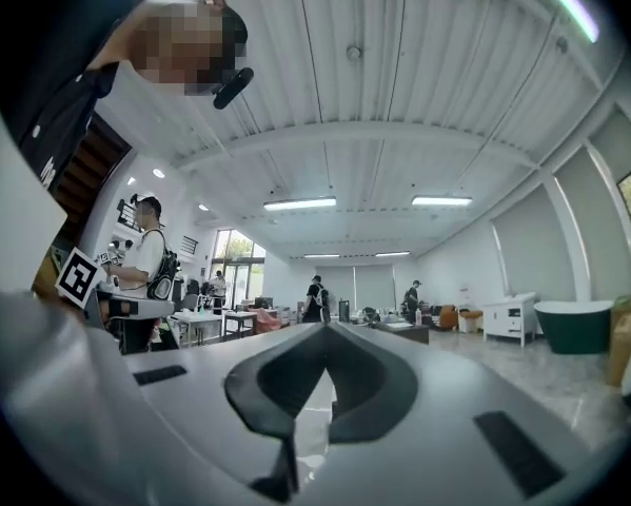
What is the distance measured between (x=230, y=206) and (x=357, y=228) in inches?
119.39

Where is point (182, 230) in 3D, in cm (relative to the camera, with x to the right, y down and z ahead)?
(-195.5, -31.5, 198.5)

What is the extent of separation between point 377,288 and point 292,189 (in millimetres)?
5094

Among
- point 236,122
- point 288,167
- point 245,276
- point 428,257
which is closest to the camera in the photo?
point 236,122

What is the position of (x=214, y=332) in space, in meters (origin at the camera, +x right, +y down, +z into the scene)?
(-1.922, 1.506, 2.614)

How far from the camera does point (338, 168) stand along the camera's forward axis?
2073mm

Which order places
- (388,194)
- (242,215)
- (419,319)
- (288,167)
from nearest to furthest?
(419,319), (288,167), (388,194), (242,215)

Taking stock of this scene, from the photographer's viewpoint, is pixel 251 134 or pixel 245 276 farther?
pixel 245 276

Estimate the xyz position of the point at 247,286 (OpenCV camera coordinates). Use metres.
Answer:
(-2.716, 1.319, 6.068)

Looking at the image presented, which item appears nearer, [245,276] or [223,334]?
[223,334]

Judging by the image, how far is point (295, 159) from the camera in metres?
1.952

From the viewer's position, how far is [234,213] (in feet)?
10.781

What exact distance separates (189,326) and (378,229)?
4.348 meters

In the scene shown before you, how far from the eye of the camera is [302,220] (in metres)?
3.572

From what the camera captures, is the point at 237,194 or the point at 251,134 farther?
the point at 237,194

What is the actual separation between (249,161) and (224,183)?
756 millimetres

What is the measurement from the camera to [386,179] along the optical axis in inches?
87.48

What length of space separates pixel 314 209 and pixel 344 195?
754mm

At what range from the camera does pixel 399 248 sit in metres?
4.793

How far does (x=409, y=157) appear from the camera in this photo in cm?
174.0

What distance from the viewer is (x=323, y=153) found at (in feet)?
6.032

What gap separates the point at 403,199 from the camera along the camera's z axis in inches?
105.07

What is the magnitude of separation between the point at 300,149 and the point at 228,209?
2115 mm
